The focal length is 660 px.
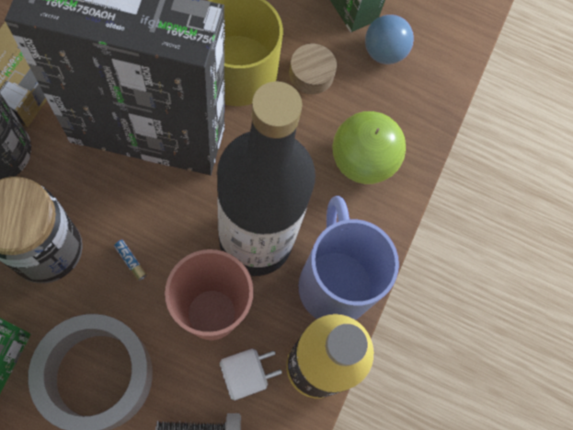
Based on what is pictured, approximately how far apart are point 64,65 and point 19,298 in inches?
9.53

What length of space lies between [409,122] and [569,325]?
841 millimetres

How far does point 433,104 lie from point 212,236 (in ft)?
0.97

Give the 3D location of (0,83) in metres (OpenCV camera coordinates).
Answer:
(-0.289, -0.133, 0.672)

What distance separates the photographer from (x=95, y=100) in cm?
59.0

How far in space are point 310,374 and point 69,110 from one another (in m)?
0.33

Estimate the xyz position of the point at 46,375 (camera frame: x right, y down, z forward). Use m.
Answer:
(-0.213, 0.142, 0.590)

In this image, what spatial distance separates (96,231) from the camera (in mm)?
674

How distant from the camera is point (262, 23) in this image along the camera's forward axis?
0.72 m

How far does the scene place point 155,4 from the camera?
50.7 cm

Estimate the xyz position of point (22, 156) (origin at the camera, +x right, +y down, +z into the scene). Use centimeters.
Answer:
(-26.6, -5.8, 66.9)

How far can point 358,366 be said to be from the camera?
0.51 m

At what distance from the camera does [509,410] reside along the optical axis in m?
1.31

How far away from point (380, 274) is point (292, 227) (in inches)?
5.15

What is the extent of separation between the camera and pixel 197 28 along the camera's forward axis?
0.50 meters

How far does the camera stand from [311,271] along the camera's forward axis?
57.8cm

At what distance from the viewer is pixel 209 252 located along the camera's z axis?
0.56 m
